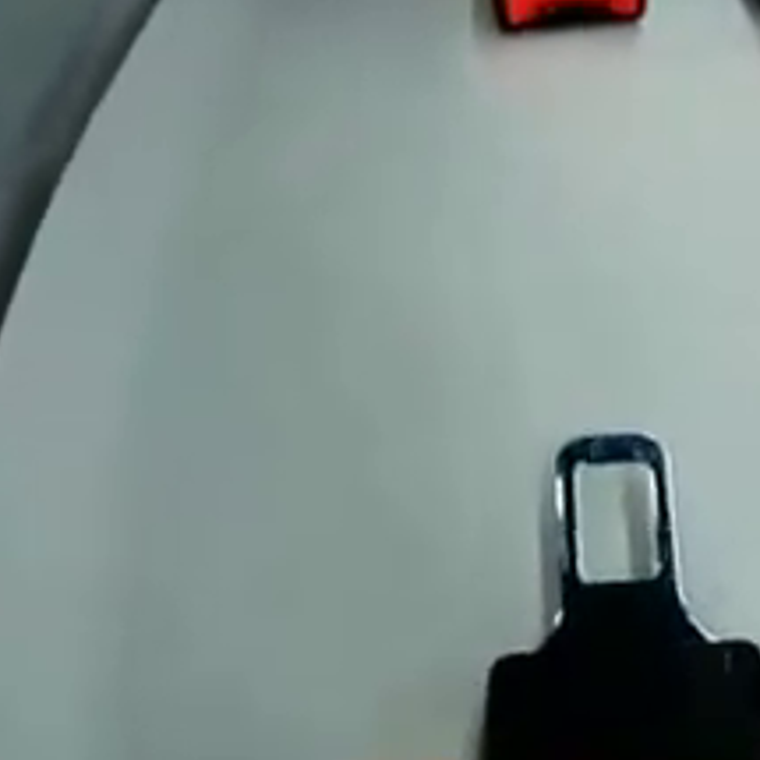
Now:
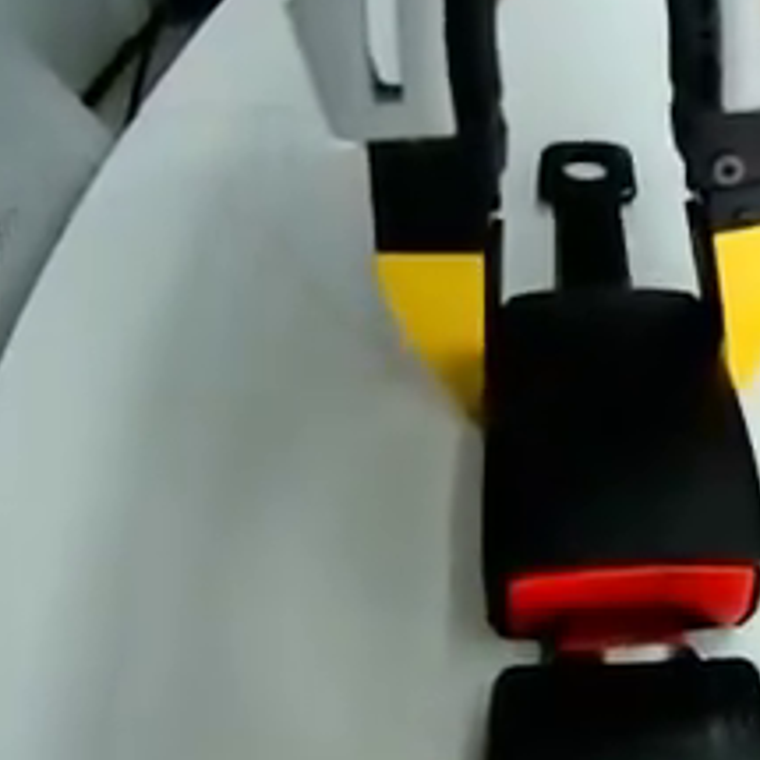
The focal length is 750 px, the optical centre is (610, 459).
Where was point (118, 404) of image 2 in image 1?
[246, 18]
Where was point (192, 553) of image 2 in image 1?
[305, 54]
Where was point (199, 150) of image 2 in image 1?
out of view
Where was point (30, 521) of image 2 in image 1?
[181, 76]
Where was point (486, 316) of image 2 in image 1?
out of view
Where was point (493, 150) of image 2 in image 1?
out of view
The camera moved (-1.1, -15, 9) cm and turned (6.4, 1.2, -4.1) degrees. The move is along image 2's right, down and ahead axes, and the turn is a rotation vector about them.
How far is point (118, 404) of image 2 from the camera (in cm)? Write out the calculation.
In image 1: (246, 18)
Lens distortion: too large to triangulate
Depth ≈ 17.0 cm
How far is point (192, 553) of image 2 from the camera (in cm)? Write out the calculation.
In image 1: (305, 54)
Lens distortion: too large to triangulate
Depth ≈ 15.0 cm
